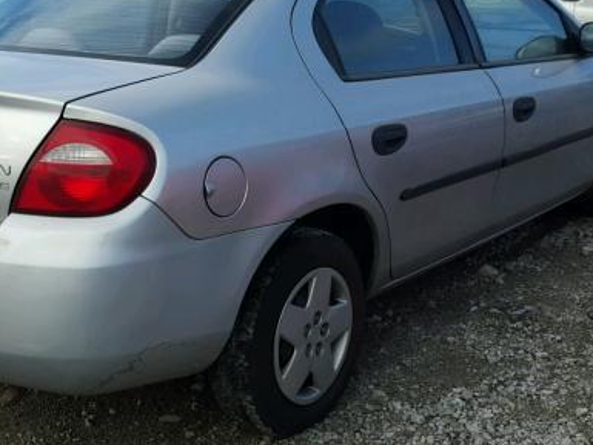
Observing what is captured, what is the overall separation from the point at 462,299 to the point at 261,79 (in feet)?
5.78

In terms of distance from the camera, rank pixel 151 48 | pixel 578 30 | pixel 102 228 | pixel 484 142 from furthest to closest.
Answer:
pixel 578 30
pixel 484 142
pixel 151 48
pixel 102 228

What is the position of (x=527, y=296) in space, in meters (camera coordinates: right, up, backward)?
(0.98, -0.31, -4.01)

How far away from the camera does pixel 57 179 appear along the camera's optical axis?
83.9 inches

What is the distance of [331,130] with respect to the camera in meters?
2.68

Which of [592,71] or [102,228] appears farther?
[592,71]

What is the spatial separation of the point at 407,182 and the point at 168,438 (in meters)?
1.11

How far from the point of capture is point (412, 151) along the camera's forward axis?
3.02 metres

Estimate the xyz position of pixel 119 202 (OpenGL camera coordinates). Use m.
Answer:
(-0.42, 0.05, -2.14)

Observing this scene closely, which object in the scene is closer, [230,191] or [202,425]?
[230,191]

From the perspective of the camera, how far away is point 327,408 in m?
2.89

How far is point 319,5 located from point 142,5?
551 millimetres

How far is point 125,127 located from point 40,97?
23 cm

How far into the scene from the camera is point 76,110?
7.09ft

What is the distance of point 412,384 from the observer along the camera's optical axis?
3.18 metres

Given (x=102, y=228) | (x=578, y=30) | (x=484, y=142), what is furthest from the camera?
(x=578, y=30)

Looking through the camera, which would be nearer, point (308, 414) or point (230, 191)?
point (230, 191)

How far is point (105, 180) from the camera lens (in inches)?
84.1

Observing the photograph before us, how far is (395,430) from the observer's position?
2874 millimetres

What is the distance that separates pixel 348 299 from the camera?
2.89 metres

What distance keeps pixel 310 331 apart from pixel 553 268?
1982 millimetres

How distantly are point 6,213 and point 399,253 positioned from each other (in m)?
1.42

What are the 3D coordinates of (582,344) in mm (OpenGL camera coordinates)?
(1062, -452, -3543)
